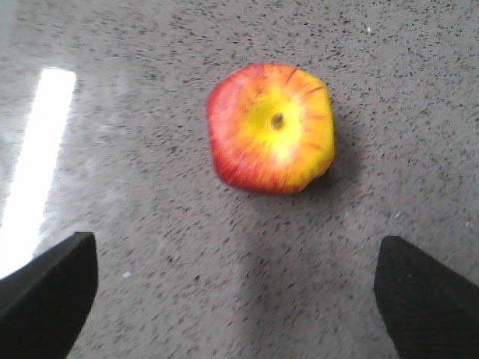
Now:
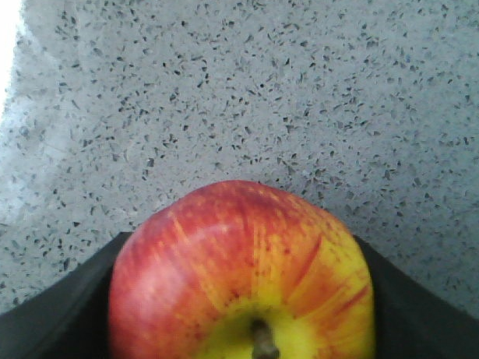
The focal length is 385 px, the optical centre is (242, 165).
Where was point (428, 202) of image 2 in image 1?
[391, 113]
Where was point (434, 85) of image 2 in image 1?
[387, 42]
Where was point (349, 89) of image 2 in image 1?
[333, 47]
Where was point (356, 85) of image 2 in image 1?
[337, 45]
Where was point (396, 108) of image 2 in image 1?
[364, 57]
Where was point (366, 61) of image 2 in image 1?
[342, 31]
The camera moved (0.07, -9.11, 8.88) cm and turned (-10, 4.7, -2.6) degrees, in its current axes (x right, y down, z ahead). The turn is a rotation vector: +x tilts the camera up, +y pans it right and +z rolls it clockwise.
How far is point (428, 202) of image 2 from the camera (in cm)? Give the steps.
Match in image 1: (391, 113)
Lens distortion: small
Corrected for the turn = (391, 113) rotated by (10, -4.7, 2.6) degrees = (364, 51)
Disparity in y = 51 - 202 = -151 px
Pixels from centre = 51 - 165 = -114 px
Depth = (focal length * move down - pixels from centre * move ahead) / disparity = (385 * (-9.11) - (-114) * 8.88) / (-151) = (-3507.35 - (-1012.32)) / (-151) = -2495.03 / (-151) = 16.5 cm
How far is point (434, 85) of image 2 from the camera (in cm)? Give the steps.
Match in image 1: (387, 42)
Lens distortion: small
Corrected for the turn = (387, 42) rotated by (10, -4.7, 2.6) degrees = (368, -26)
Disparity in y = -26 - 85 = -111 px
Pixels from centre = -26 - 165 = -191 px
Depth = (focal length * move down - pixels from centre * move ahead) / disparity = (385 * (-9.11) - (-191) * 8.88) / (-111) = (-3507.35 - (-1696.08)) / (-111) = -1811.27 / (-111) = 16.3 cm
